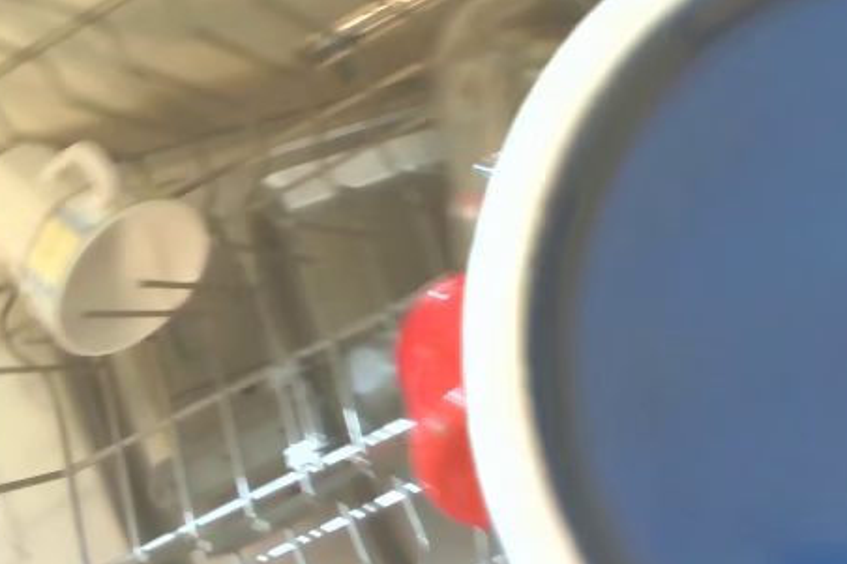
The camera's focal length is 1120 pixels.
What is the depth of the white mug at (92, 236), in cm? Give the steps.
Actual size ≈ 10.1 cm
Edges: (17, 149), (165, 321)
Size in the image = √((165 - 17)² + (321 - 149)²) = 227 px
Depth = focal length × actual size / size in the image = 1120 × 10.1 / 227 = 49.8 cm
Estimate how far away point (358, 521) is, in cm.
56.3
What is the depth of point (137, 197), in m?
0.495
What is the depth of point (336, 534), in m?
0.580
